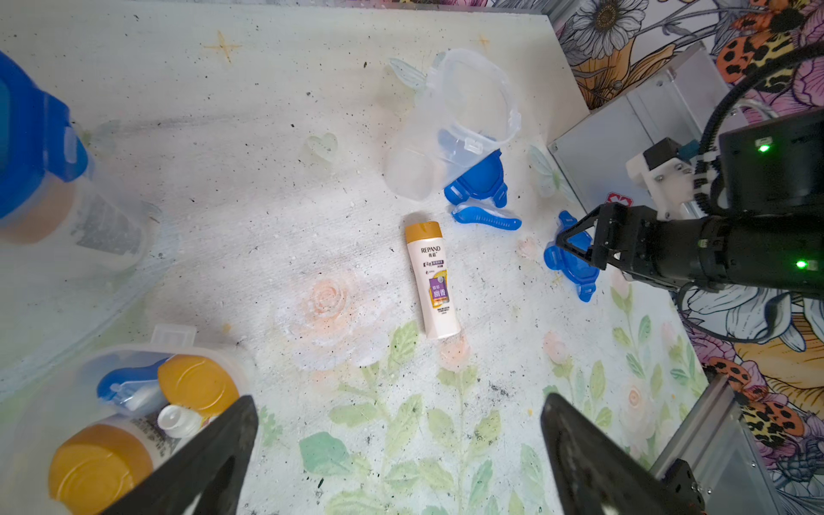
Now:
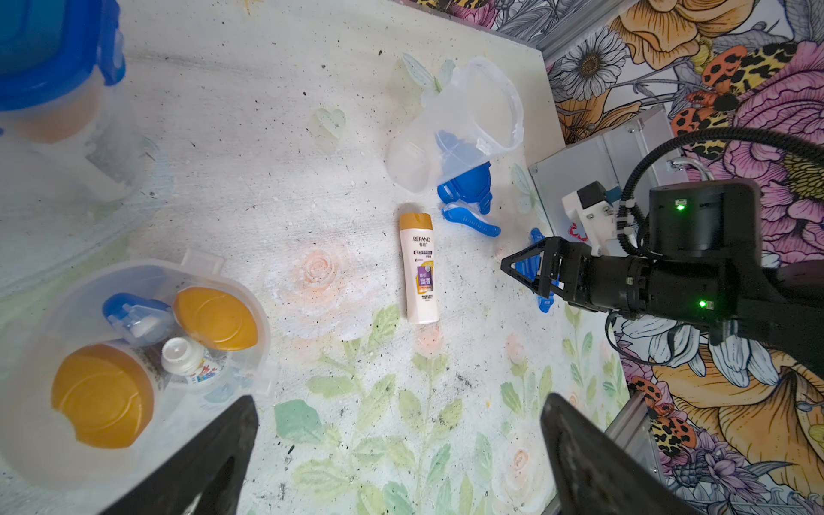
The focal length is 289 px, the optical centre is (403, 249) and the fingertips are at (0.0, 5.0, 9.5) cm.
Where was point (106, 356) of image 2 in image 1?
[96, 440]
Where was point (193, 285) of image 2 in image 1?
[175, 354]
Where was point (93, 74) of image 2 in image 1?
[47, 175]
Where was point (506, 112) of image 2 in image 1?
[497, 100]
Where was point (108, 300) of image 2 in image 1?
[103, 379]
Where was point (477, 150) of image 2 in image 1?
[467, 151]
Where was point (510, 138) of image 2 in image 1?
[505, 128]
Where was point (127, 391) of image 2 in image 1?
[118, 472]
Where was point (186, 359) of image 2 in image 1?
[184, 424]
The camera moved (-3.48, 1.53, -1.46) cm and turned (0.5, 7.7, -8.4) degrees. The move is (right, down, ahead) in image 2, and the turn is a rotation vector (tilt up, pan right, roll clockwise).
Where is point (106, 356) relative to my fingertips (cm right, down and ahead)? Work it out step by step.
Same point in image 1: (96, 440)
Lens distortion: small
Without the rotation = (96, 440) rotated by (-0.5, -7.7, 8.4) degrees = (-36, 421)
Disparity in x = -36 − 106 = -142 px
Pixels from centre = -36 − 403 = -439 px
Depth = (focal length × move right − pixels from centre × move ahead) / disparity = (289 × (-3.48) − (-439) × (-1.46)) / (-142) = (-1005.72 − 640.94) / (-142) = -1646.66 / (-142) = 11.6 cm
Right of the camera ≈ -11.9 cm
Down from the camera ≈ 4.1 cm
Offset = (right, down, depth) − fingertips = (-11.9, 4.1, 11.6) − (0.0, 5.0, 9.5) = (-11.9, -0.9, 2.1) cm
Would closing now pinch that exact spot? no
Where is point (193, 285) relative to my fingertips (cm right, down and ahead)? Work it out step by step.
Same point in image 1: (175, 354)
Lens distortion: small
Without the rotation = (175, 354) rotated by (-0.5, -7.7, 8.4) degrees = (87, 329)
Disparity in x = 87 − 193 = -106 px
Pixels from centre = 87 − 403 = -316 px
Depth = (focal length × move right − pixels from centre × move ahead) / disparity = (289 × (-3.48) − (-316) × (-1.46)) / (-106) = (-1005.72 − 461.36) / (-106) = -1467.08 / (-106) = 13.8 cm
Right of the camera = (x − centre x) × depth / focal length = (193 − 403) × 13.8 / 289 = -10.0 cm
Down from the camera = (y − centre y) × depth / focal length = (285 − 249) × 13.8 / 289 = 1.7 cm
Offset = (right, down, depth) − fingertips = (-10.0, 1.7, 13.8) − (0.0, 5.0, 9.5) = (-10.0, -3.3, 4.3) cm
Would closing now pinch that exact spot? no
